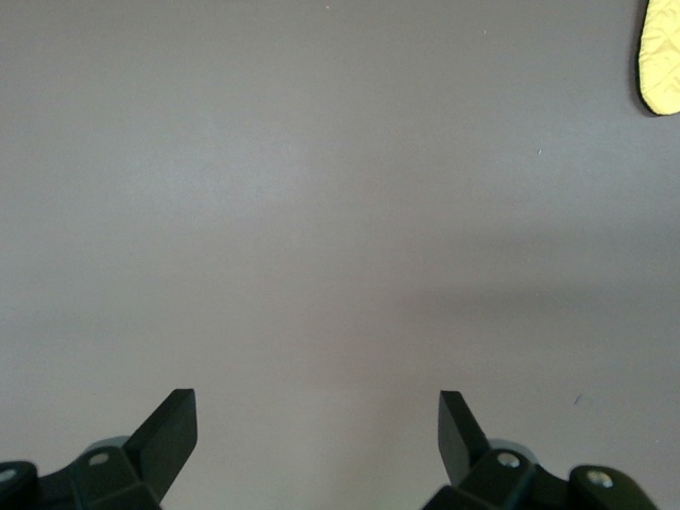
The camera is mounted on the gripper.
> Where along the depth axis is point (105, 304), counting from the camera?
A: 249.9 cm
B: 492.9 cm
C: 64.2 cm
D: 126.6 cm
C
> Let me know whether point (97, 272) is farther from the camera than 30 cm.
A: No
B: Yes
B
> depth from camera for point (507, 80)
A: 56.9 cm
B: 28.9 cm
A
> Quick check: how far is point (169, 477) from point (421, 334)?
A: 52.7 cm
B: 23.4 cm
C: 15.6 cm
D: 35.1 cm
A
